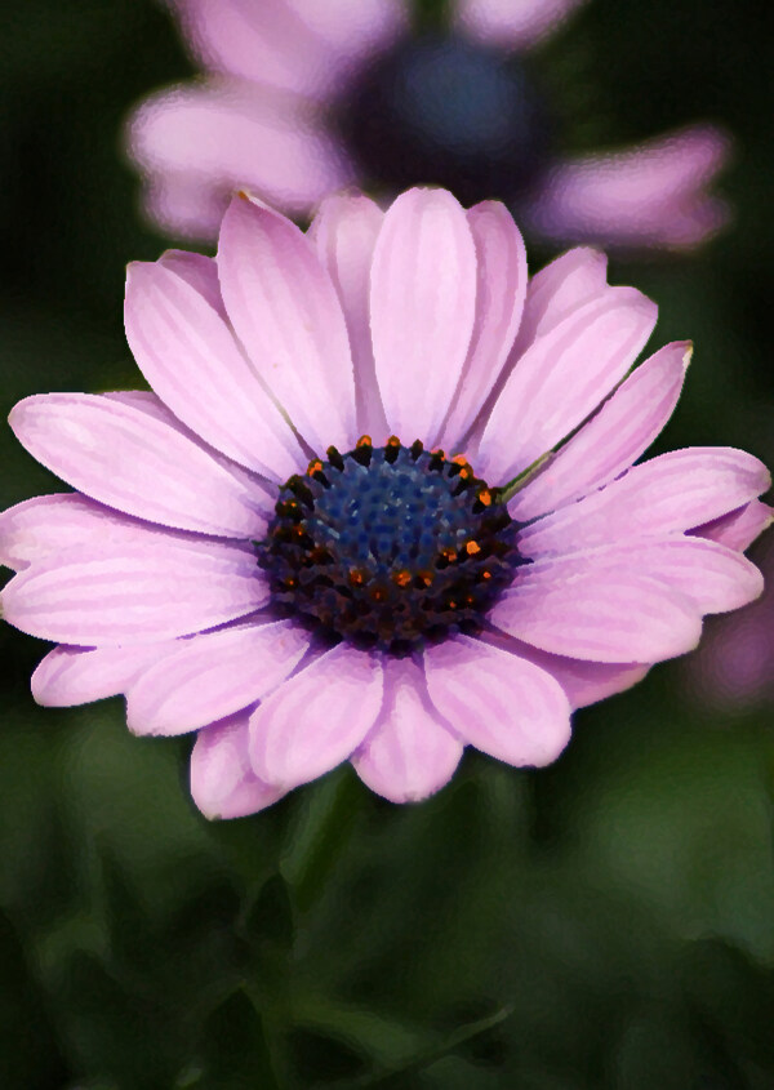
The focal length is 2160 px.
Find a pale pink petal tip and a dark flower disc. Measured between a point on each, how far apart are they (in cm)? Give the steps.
Pale pink petal tip: pixel (637, 192), depth ≈ 19.8 cm
Dark flower disc: pixel (390, 547), depth ≈ 15.1 cm
Difference in the image plane ≈ 4.0 cm
Depth difference = 19.8 - 15.1 = 4.7 cm
Total distance = √(difference in the image plane² + depth difference²) = √(4.0² + 4.7²) = 6.2 cm
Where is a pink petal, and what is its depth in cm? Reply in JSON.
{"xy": [136, 463], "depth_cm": 14.6}
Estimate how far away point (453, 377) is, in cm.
15.6
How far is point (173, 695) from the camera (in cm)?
13.2
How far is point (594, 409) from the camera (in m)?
0.149
